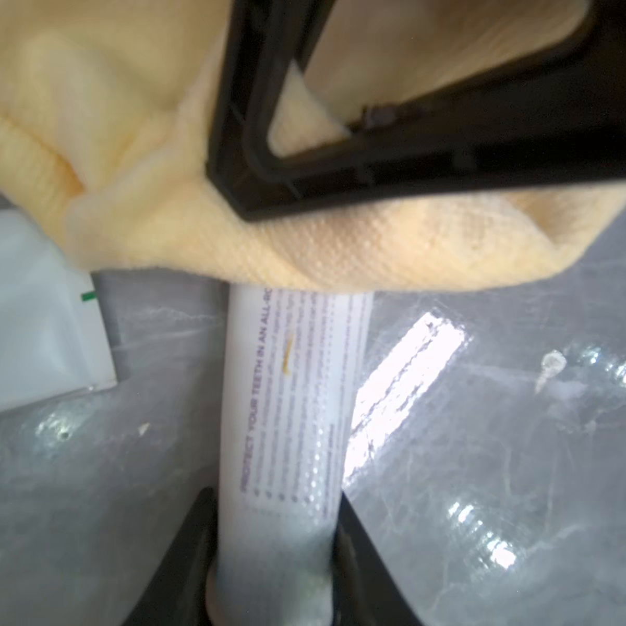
In order to align with the yellow cloth at (x=62, y=94), should the arm translate left or right?
left
According to the camera on the gripper, do we move up or down to point at the yellow cloth at (x=62, y=94)?
up
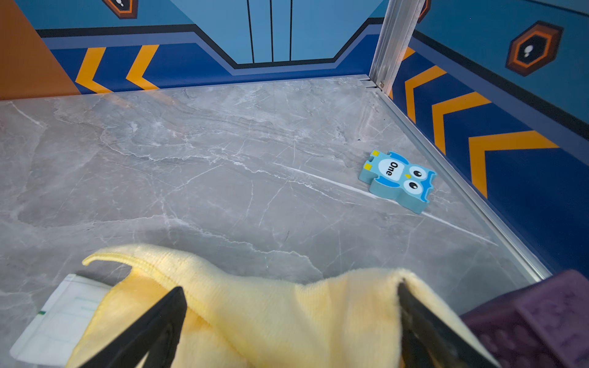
In order to align with the purple block at (x=530, y=326), should the arm translate left or right?
right
According to the camera on the gripper, do we move up or down to point at the purple block at (x=530, y=326)?
down
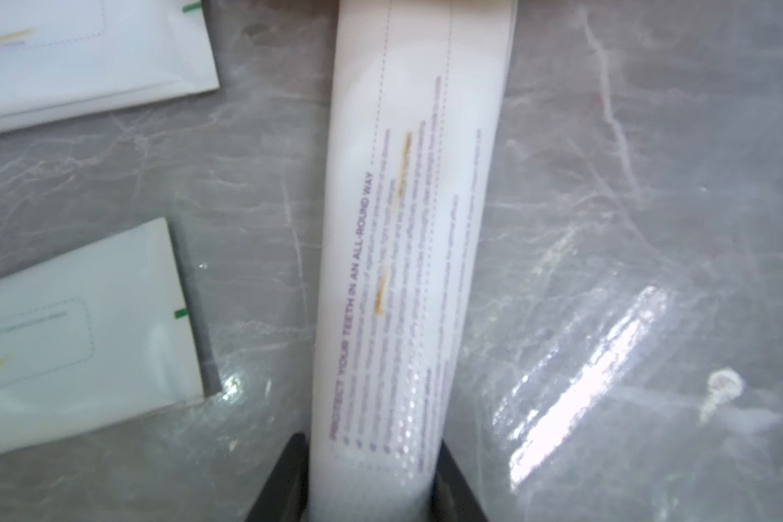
In order to align with the white toothpaste tube at (x=84, y=35), should the arm translate left or right?
left
According to the camera on the gripper, do we move up or down to point at the white toothpaste tube at (x=84, y=35)?
up
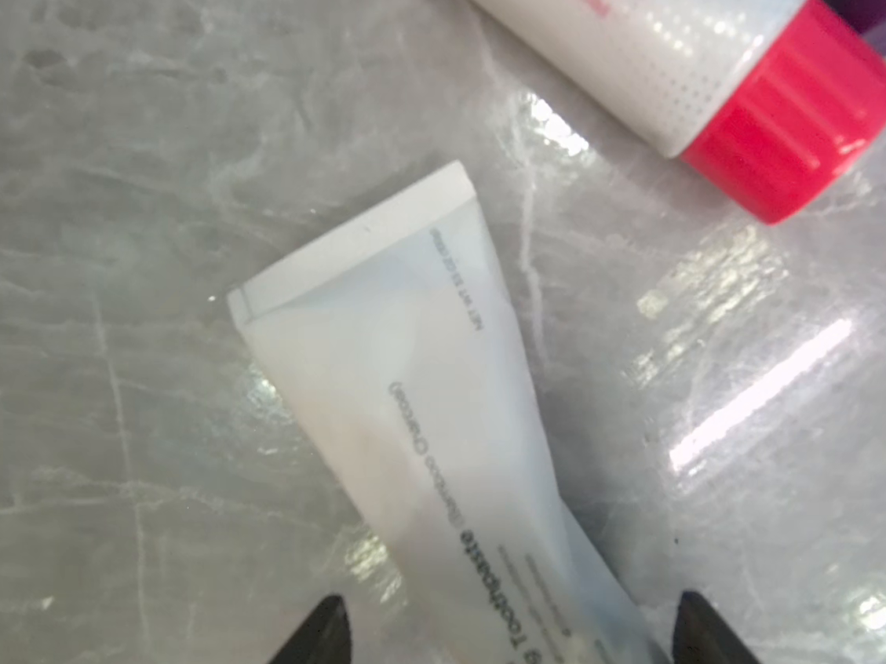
In order to align with the pale toothpaste tube at (x=381, y=330), should the arm translate left or right?
left
According to the camera on the gripper, do we move up or down to point at the pale toothpaste tube at (x=381, y=330)?
up
